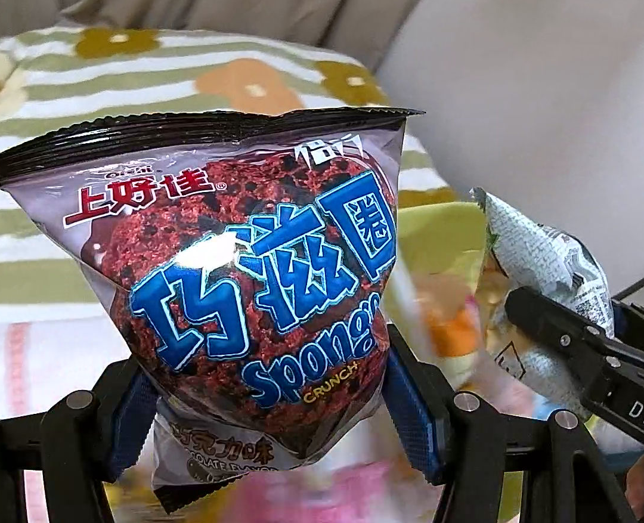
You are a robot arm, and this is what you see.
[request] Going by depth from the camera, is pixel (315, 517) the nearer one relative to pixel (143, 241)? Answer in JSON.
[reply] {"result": false}
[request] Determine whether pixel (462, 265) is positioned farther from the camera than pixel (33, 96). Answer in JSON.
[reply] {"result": false}
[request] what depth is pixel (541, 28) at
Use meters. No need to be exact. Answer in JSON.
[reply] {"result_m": 0.72}
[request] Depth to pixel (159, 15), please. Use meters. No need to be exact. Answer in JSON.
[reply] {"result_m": 0.92}
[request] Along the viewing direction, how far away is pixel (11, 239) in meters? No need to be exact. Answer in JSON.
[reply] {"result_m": 0.43}
